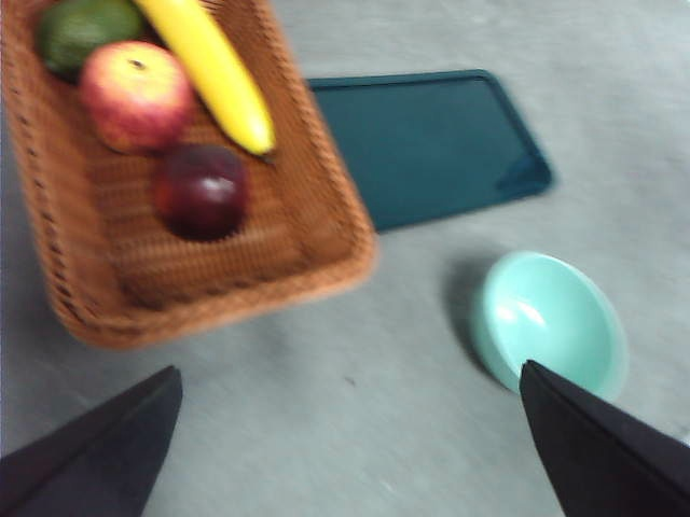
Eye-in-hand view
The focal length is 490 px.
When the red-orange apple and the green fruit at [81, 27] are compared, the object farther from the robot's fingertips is the green fruit.
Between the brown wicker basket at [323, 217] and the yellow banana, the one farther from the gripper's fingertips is the yellow banana.
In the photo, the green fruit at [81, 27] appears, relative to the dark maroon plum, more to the left.
